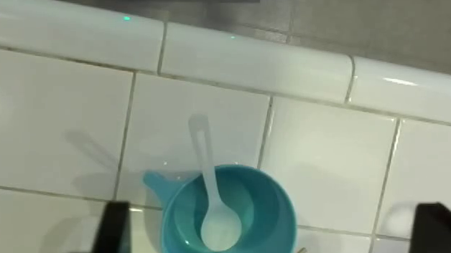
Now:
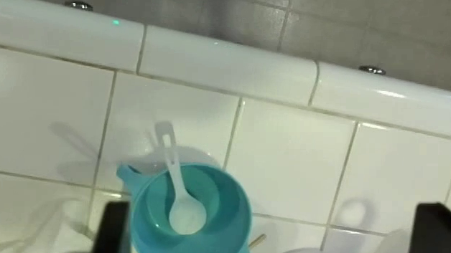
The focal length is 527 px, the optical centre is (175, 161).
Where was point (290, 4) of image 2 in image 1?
[290, 28]
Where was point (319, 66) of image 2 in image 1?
[354, 60]
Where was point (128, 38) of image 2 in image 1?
[146, 36]
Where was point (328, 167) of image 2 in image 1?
[370, 170]
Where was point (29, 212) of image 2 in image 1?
[43, 233]
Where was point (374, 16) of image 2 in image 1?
[376, 36]
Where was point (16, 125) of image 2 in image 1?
[27, 136]
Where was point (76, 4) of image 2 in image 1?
hidden
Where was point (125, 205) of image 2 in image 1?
on the gripper
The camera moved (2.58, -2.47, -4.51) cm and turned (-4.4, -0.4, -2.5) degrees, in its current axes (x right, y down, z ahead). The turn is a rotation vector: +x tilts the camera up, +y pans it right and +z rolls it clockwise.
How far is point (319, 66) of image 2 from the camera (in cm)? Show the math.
In image 1: (354, 60)
Lens distortion: small
With the camera's turn undone = (354, 60) rotated by (4.4, 0.4, 2.5) degrees = (366, 25)
Parallax in x = 366 - 319 = 47 px
Pixels from centre = 366 - 175 = 191 px
Depth = (focal length × move right - pixels from centre × move ahead) / parallax = (527 × 2.58 - 191 × (-4.51)) / 47 = (1359.66 - (-861.41)) / 47 = 2221.07 / 47 = 47.3 cm
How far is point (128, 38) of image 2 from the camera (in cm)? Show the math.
In image 1: (146, 36)
Lens distortion: small
With the camera's turn undone = (146, 36) rotated by (4.4, 0.4, 2.5) degrees = (156, -9)
Parallax in y = -9 - 38 = -47 px
Pixels from centre = -9 - 161 = -170 px
Depth = (focal length × move down - pixels from centre × move ahead) / parallax = (527 × (-2.47) - (-170) × (-4.51)) / (-47) = (-1301.69 - 766.7) / (-47) = -2068.39 / (-47) = 44.0 cm
